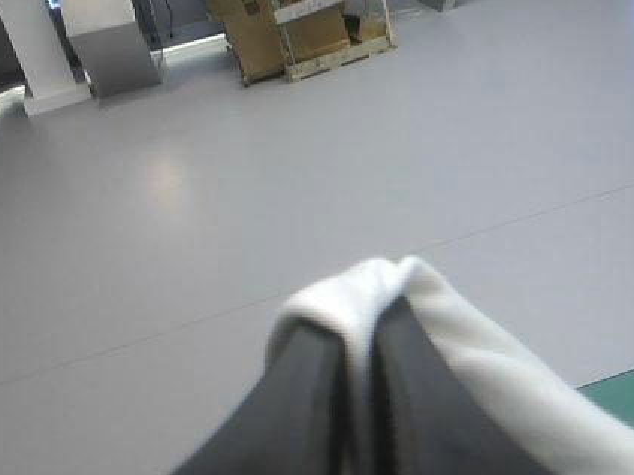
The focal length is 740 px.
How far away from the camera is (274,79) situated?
4.835 m

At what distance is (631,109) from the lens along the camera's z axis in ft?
10.308

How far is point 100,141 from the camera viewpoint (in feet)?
14.876

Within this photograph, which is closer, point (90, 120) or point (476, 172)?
point (476, 172)

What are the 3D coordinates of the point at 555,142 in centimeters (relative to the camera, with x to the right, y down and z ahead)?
(100.2, -39.7, 304.1)

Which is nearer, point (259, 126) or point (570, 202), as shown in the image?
point (570, 202)

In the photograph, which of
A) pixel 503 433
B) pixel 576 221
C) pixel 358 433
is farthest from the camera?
pixel 576 221

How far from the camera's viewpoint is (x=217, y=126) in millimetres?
4277

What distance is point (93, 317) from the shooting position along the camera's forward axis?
2823 mm

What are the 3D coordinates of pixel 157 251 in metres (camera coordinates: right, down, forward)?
(-0.656, 0.054, 3.128)

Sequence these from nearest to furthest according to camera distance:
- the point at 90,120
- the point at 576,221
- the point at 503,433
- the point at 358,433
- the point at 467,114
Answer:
1. the point at 503,433
2. the point at 358,433
3. the point at 576,221
4. the point at 467,114
5. the point at 90,120

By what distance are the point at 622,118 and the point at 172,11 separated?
3.918 m

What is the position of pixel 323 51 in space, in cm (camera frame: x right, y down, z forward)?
(4.2, -122.8, 478.1)

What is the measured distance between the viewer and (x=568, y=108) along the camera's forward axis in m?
3.302

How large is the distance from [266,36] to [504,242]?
108.22 inches

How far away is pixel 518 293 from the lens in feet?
7.334

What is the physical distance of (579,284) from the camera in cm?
220.0

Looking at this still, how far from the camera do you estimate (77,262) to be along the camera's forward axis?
3.237 metres

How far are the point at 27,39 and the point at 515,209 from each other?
402.9 centimetres

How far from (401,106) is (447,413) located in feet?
12.573

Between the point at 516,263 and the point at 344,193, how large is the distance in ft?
3.144

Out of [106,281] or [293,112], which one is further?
[293,112]

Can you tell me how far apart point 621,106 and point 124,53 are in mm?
3355
